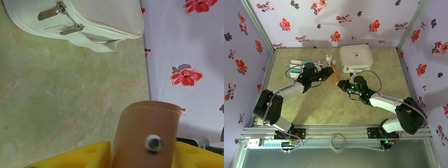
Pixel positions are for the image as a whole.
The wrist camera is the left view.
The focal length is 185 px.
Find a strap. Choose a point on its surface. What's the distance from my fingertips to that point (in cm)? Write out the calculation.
Where the fingertips would meet: at (140, 138), depth: about 9.5 cm
Strap: at (145, 124), depth: about 7.5 cm
Ahead = object depth - fingertip depth = 7.5 - 9.5 = -2.0 cm
Right of the fingertips: about 0.2 cm
Down from the fingertips: about -1.2 cm
Distance = sqrt(ahead^2 + right^2 + down^2) = sqrt((-2.0)^2 + 0.2^2 + (-1.2)^2) = 2.3 cm
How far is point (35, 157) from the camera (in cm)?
24.3
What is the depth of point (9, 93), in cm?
22.0
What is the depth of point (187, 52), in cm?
69.9
